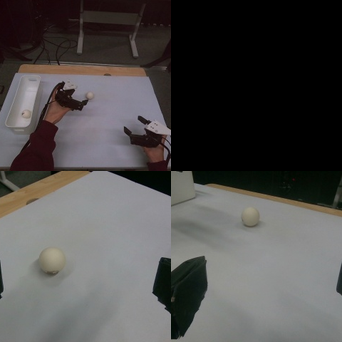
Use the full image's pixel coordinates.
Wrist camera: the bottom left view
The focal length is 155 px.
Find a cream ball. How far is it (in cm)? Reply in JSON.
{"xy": [52, 259], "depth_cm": 21.7}
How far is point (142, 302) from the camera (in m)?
0.218
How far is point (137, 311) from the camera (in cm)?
21.0
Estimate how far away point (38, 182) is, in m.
0.456
